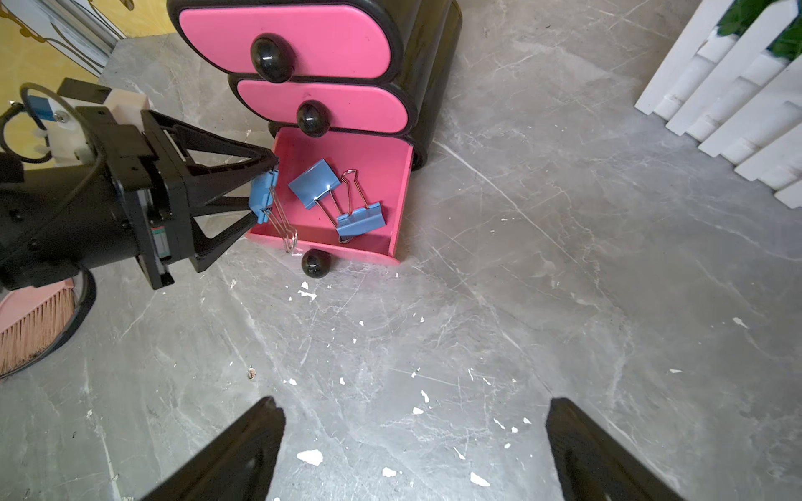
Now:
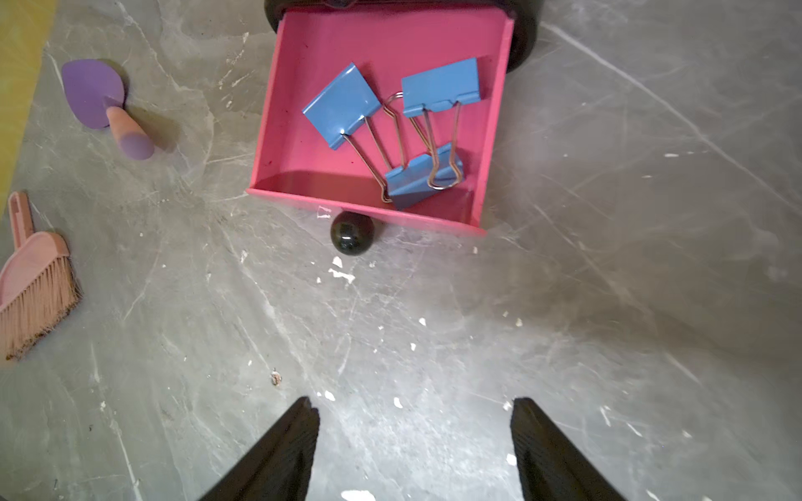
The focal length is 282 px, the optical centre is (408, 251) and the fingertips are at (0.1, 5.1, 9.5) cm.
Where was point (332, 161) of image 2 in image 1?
[306, 218]
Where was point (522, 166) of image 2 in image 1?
[425, 223]
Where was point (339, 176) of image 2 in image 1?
[310, 227]
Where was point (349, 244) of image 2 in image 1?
[313, 270]
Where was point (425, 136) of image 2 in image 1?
[364, 197]
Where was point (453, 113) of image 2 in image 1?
[380, 188]
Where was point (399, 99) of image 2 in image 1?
[350, 174]
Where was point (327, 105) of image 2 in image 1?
[304, 181]
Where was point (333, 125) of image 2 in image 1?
[308, 194]
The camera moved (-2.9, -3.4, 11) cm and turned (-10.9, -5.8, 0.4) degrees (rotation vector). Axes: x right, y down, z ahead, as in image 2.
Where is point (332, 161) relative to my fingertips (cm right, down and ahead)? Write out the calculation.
Same point in image 1: (306, 218)
Lens distortion: small
With the camera's turn undone = (306, 218) rotated by (10.9, 5.8, -0.4) degrees = (333, 164)
Parallax in y = 164 - 161 = 3 px, too small to triangulate
Depth ≈ 23.0 cm
Right of the camera ≈ -6.3 cm
Down from the camera ≈ -6.9 cm
From the fingertips = (right, down, depth) - fingertips = (-6.3, -6.9, 23.0) - (0.1, 5.1, 9.5) = (-6.4, -12.0, 13.5) cm
Between the fingers? no
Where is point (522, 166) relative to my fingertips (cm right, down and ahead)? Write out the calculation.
Same point in image 1: (425, 223)
Lens distortion: small
With the camera's turn undone = (425, 223) rotated by (10.9, 5.8, -0.4) degrees = (455, 166)
Parallax in x = 455 - 522 = -67 px
Pixels from centre = 455 - 408 = 47 px
Depth = (focal length × move right - pixels from centre × move ahead) / parallax = (282 × (-2.9) - 47 × 11) / (-67) = (-817.8 - 517) / (-67) = -1334.8 / (-67) = 19.9 cm
Right of the camera ≈ 8.0 cm
Down from the camera ≈ -5.6 cm
From the fingertips = (right, down, depth) - fingertips = (8.0, -5.6, 19.9) - (0.1, 5.1, 9.5) = (7.9, -10.7, 10.4) cm
Between the fingers? no
